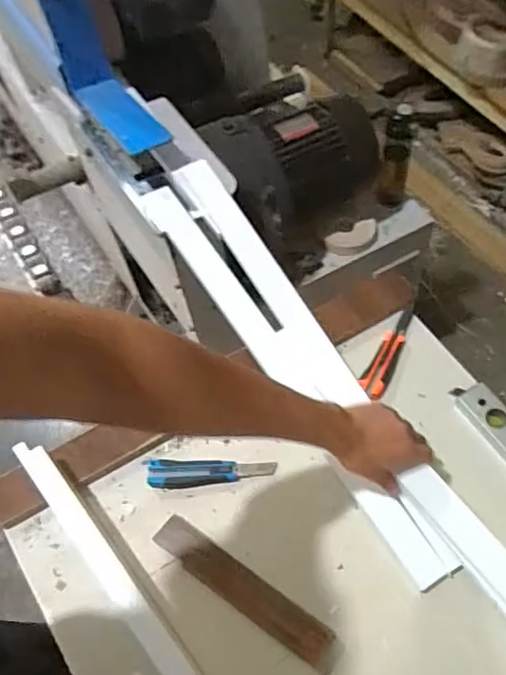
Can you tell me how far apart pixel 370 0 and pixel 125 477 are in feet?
8.13

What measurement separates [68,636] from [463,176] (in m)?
2.16

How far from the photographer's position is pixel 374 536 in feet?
2.19

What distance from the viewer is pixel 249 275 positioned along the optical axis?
0.87 m

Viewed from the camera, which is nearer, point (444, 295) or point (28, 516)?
point (28, 516)

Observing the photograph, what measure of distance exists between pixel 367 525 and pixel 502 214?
5.909ft

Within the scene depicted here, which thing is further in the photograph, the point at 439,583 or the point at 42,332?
the point at 439,583

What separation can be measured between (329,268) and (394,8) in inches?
65.19

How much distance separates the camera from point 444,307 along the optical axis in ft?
6.17

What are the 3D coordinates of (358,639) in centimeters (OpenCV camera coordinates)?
(13.3, 38.5, 60.3)

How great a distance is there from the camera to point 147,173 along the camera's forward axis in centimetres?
105.4

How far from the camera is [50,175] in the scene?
1514mm

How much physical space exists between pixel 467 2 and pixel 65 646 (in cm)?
226.3

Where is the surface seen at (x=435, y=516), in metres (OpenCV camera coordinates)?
(0.237, 0.233, 0.632)

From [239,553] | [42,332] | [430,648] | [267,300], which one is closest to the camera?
[42,332]

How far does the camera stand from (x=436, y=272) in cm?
199.2

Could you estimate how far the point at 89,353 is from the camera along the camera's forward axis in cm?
42.8

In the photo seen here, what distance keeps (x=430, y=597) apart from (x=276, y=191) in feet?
2.67

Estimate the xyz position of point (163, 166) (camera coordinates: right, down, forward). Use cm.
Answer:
(-13.6, -26.6, 103.4)

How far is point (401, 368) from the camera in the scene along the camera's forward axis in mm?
831

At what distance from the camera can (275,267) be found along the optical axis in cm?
87.4

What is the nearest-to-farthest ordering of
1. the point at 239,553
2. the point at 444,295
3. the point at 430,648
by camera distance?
the point at 430,648 < the point at 239,553 < the point at 444,295
